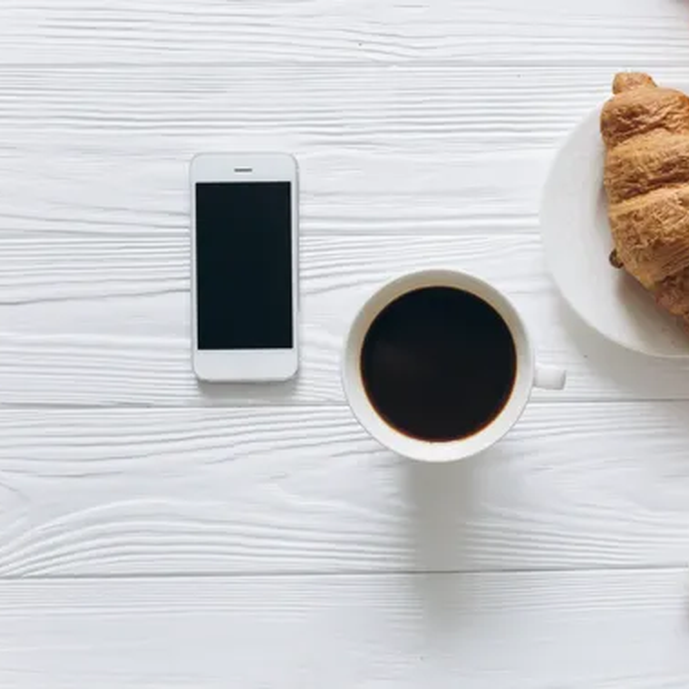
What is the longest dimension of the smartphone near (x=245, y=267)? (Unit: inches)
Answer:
Around 4.9 inches.
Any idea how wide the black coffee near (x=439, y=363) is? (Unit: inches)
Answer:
Around 3.2 inches.
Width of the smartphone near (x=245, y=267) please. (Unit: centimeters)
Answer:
Around 5.7 centimeters.
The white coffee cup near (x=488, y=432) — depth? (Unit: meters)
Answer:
Around 0.843 meters.
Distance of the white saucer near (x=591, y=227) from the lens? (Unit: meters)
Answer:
Around 0.880 meters.
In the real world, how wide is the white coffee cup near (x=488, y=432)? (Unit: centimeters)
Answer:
Around 9.9 centimeters.
